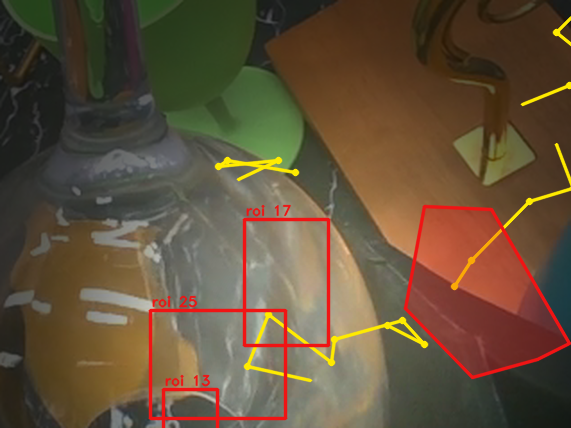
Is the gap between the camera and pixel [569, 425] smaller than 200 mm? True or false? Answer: true
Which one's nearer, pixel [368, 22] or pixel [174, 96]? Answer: pixel [174, 96]
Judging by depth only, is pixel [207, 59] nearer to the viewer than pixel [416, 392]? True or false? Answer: false
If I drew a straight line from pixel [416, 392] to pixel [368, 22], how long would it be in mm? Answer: 298
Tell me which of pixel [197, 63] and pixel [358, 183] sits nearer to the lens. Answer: pixel [197, 63]
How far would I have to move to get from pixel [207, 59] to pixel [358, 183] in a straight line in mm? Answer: 115
